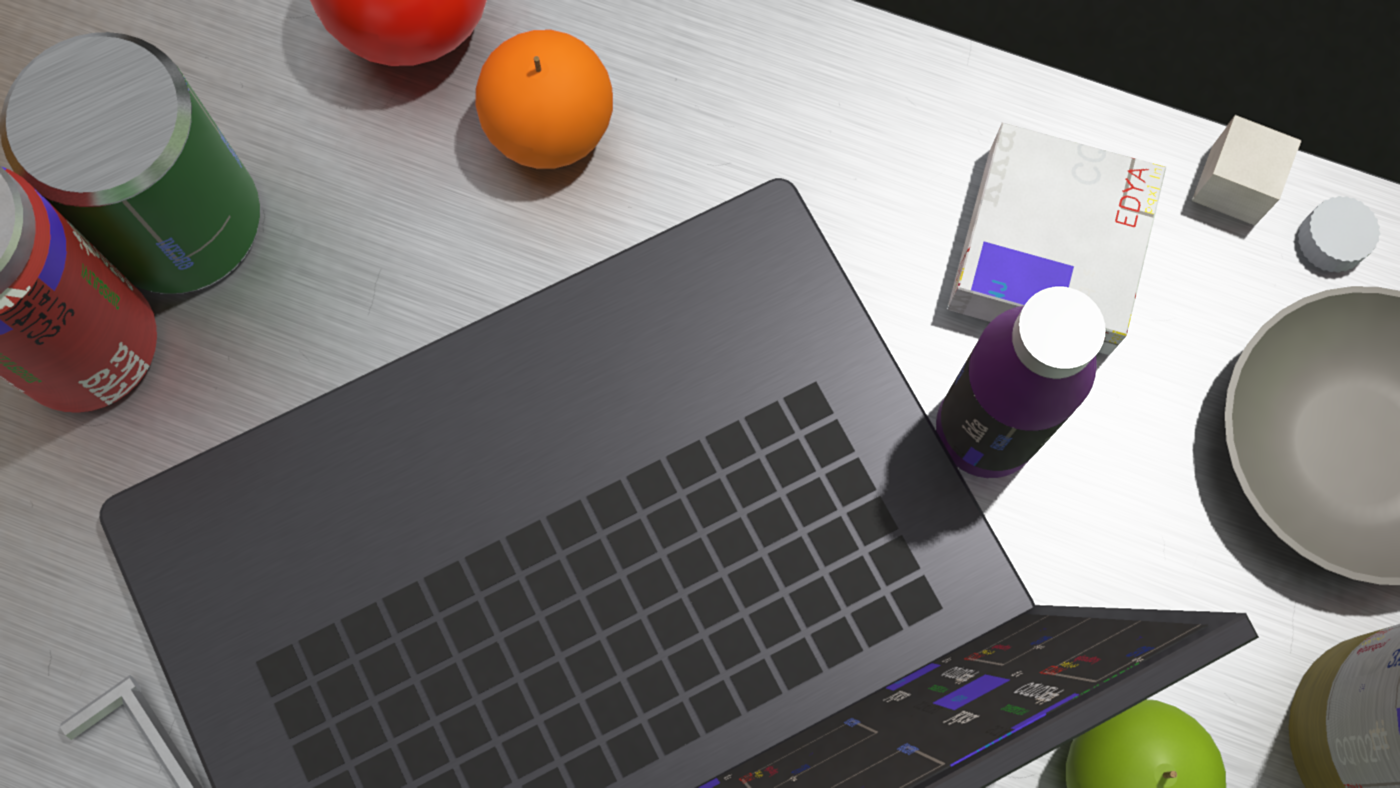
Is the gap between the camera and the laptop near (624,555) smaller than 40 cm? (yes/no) no
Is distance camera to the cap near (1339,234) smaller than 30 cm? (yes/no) no
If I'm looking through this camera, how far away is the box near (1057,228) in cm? 68.0
